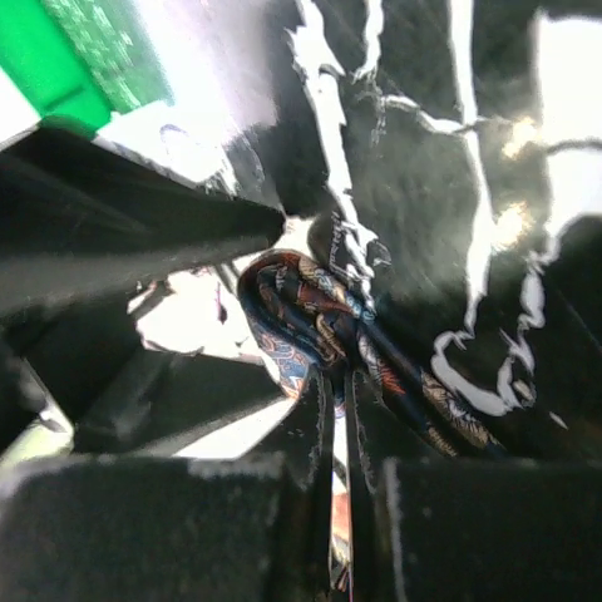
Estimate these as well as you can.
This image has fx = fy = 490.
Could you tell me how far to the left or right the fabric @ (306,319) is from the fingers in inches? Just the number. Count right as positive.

-0.4

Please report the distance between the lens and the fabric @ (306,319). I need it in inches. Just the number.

5.7

